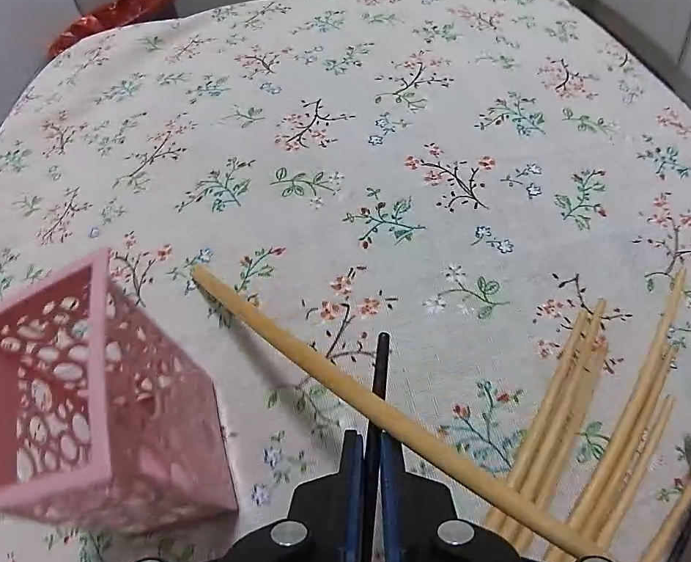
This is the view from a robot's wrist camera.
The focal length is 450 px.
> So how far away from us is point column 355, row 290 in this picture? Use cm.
Approx. 22.5 centimetres
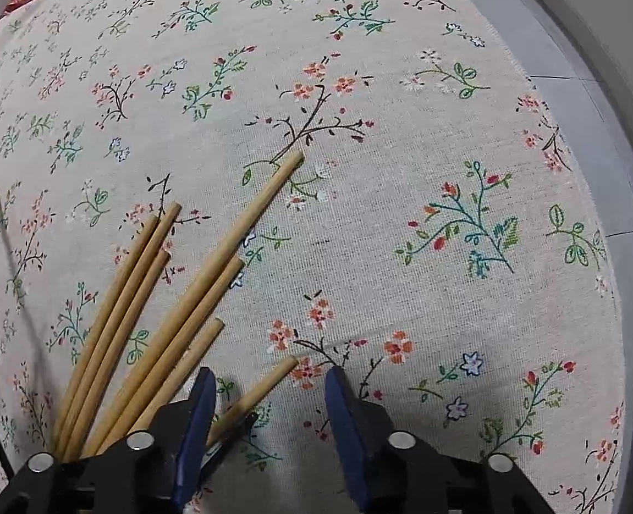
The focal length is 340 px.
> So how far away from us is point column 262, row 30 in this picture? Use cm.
Approx. 16.0 centimetres
